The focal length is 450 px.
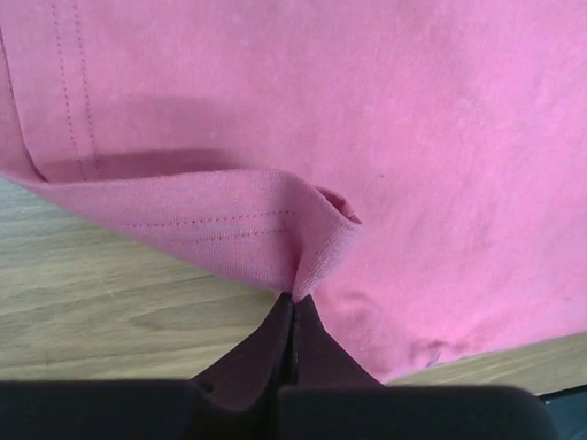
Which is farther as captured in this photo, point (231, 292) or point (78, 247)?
point (231, 292)

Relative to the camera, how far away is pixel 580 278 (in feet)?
0.86

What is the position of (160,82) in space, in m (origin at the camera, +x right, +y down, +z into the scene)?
(-0.045, -0.046, 0.156)

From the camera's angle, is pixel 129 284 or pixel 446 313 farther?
pixel 446 313

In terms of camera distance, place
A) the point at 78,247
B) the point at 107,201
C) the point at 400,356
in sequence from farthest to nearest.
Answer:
the point at 400,356 > the point at 78,247 > the point at 107,201

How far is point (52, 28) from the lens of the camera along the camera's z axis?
14.2 centimetres

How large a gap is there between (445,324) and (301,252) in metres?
0.13

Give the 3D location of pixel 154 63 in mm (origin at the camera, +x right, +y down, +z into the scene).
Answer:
(-46, -51, 154)

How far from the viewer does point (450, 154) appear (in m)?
0.20

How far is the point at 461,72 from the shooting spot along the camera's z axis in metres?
0.18

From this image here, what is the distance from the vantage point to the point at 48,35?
0.14 m

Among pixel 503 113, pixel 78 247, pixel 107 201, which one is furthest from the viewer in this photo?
pixel 503 113

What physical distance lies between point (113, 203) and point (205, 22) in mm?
67

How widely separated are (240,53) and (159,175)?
0.172ft

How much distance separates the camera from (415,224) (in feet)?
0.69

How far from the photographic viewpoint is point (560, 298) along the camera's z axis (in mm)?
260

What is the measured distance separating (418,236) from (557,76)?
0.09m

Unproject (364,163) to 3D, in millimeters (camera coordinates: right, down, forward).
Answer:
(30, -23, 190)

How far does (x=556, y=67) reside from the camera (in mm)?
196

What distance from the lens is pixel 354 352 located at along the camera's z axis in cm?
22.7

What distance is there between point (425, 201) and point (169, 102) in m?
0.12

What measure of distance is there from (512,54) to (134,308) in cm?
19.1

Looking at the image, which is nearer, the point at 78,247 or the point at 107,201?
the point at 107,201
